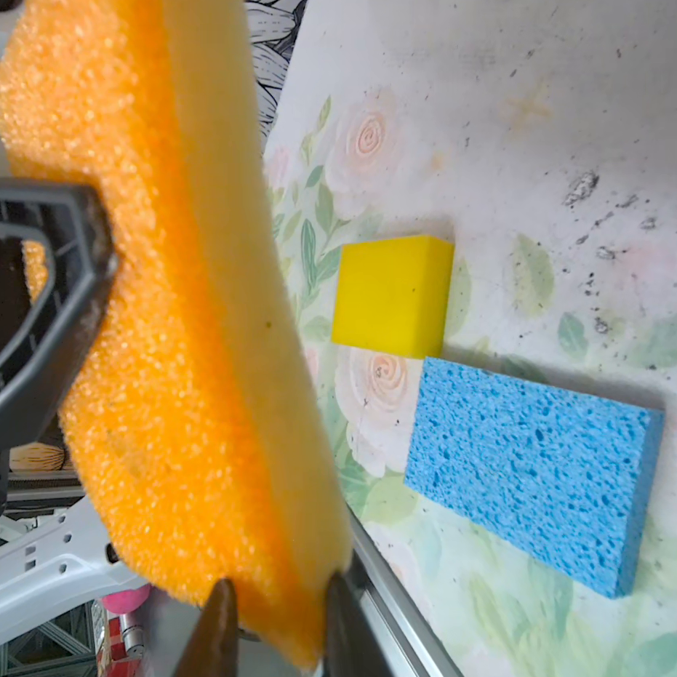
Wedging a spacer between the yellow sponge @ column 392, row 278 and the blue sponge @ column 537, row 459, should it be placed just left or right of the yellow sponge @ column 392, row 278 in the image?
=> right
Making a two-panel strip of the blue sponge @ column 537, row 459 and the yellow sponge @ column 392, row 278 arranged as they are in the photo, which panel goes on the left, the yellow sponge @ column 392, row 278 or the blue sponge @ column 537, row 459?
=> the yellow sponge
